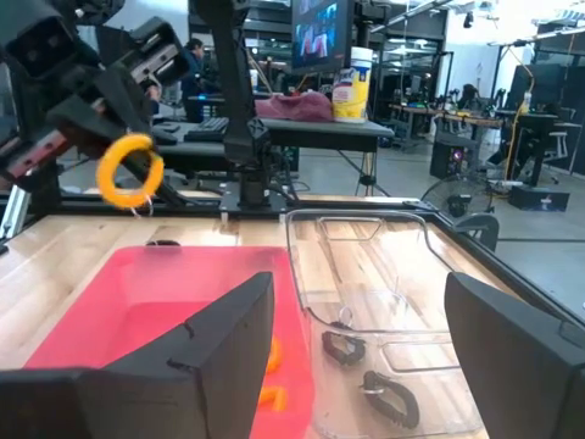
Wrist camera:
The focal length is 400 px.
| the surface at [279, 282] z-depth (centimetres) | 45.8 |
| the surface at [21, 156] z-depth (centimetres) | 33.1 |
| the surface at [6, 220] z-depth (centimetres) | 63.4 |
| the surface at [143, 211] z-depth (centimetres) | 74.7 |
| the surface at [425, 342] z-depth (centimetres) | 41.2 |
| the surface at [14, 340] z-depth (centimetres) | 39.7 |
